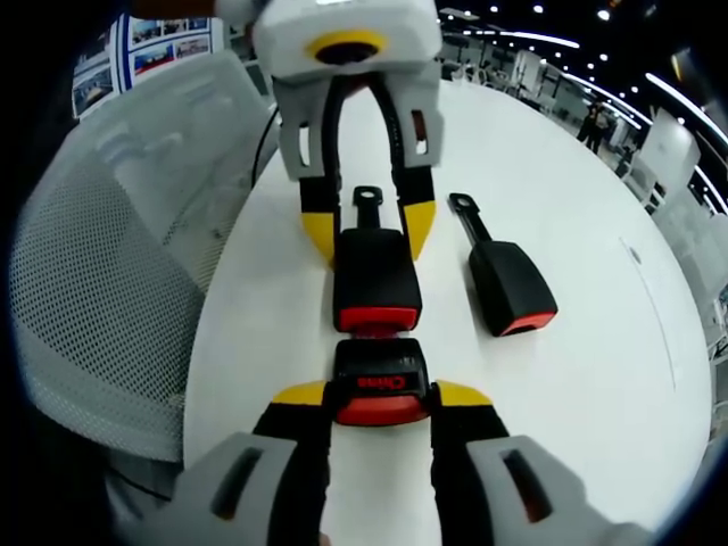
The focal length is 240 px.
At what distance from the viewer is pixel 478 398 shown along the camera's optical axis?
8.5 centimetres

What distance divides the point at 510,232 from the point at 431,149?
0.140m

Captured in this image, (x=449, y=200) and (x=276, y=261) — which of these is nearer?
(x=276, y=261)

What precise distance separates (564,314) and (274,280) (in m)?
0.245

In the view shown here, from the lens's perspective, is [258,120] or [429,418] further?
[258,120]

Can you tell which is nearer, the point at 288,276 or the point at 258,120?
the point at 288,276

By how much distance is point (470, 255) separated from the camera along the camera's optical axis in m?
0.177

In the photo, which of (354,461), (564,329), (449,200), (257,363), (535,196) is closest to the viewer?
(354,461)

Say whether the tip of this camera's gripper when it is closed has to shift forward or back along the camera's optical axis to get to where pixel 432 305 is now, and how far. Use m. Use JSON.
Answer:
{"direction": "forward", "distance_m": 0.038}

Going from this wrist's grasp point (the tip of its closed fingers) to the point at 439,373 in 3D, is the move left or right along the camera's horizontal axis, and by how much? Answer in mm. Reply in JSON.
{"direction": "right", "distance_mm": 38}

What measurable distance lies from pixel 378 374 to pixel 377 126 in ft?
1.243

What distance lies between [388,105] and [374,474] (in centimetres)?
20.8

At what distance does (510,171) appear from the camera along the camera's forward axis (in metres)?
0.296

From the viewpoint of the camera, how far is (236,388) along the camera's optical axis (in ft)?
0.399

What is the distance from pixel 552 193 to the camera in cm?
27.8

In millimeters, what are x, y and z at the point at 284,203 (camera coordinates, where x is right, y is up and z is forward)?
(-85, 74, 218)

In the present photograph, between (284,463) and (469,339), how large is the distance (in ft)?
0.443

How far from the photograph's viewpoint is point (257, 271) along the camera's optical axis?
0.171 m

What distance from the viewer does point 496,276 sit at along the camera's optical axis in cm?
14.8

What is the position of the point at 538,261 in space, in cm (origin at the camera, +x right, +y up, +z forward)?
(16.3, 1.8, 19.5)

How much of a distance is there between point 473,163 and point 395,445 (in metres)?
0.341

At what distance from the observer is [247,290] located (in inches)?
6.35

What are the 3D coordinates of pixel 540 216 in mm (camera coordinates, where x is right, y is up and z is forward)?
(209, 77, 238)

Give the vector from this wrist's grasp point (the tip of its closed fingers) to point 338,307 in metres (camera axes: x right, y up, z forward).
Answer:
(-0.022, 0.046, 0.004)

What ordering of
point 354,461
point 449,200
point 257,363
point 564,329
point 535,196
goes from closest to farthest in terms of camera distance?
1. point 354,461
2. point 257,363
3. point 564,329
4. point 449,200
5. point 535,196

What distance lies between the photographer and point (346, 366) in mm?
114

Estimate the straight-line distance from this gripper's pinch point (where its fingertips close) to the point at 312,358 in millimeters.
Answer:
44
